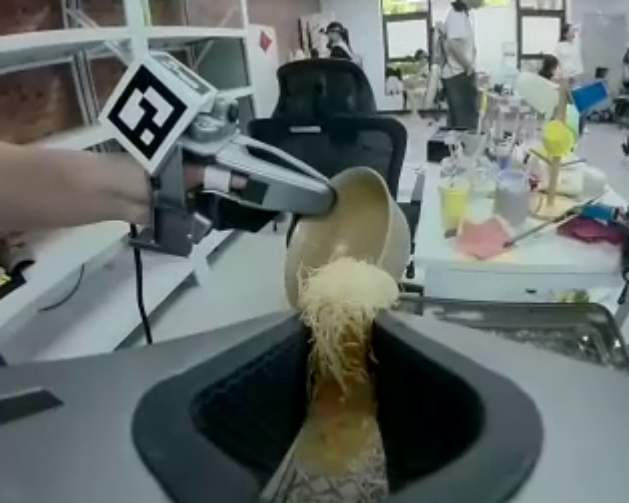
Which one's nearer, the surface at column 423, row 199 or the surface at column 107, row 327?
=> the surface at column 423, row 199
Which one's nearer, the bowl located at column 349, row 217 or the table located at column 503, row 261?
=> the bowl
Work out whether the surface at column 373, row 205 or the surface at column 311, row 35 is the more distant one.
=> the surface at column 311, row 35
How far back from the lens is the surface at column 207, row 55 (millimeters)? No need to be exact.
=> approx. 1916 mm
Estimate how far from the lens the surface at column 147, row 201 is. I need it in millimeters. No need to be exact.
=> approx. 235 mm
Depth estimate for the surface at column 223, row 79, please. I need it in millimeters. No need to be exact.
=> approx. 2002 mm
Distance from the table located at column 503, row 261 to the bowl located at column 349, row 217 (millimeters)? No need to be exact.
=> approx. 457 mm
